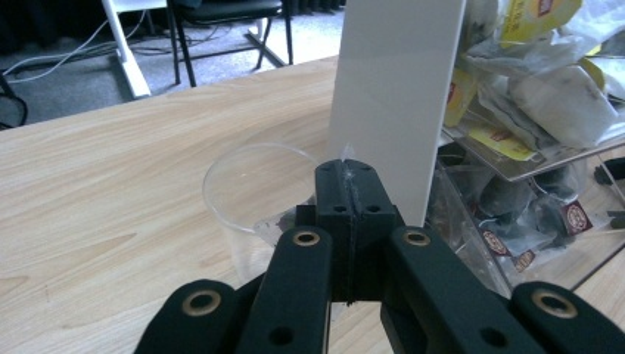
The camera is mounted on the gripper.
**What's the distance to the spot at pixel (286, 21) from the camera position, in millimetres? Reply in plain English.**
Roughly 1269 mm.

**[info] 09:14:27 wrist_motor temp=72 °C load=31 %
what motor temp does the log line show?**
72 °c

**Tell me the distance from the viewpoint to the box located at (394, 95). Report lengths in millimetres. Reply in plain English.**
It's roughly 178 mm from the lens.

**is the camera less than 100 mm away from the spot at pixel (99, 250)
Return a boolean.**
false

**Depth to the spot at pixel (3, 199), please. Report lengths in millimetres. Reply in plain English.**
It's about 269 mm away.

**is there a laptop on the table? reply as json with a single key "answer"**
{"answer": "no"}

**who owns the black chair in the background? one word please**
unknown

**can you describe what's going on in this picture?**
a black gripper is reaching over a light wood table, with a clear round container just behind its closed tips. to the right there's a white panel next to clear trays full of small packets, some yellow and white and others dark with red labels. in the background you can see a black chair, some cables and a grey floor.

